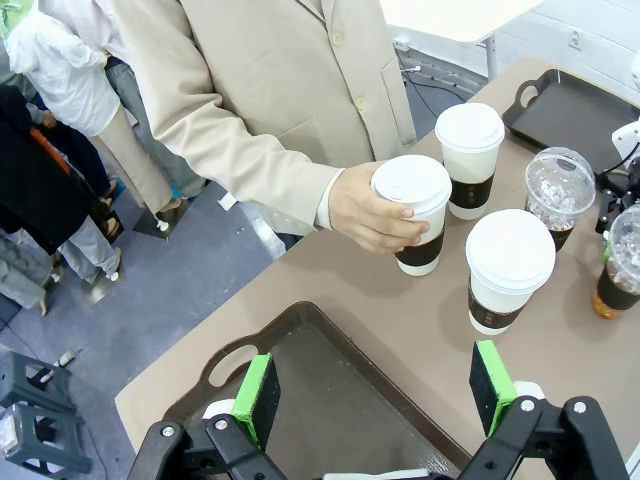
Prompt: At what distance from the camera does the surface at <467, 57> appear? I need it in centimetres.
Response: Approximately 188.9 centimetres.

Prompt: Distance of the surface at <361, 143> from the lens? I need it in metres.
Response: It's 0.551 metres away.

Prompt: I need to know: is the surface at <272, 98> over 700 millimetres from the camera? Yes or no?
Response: no

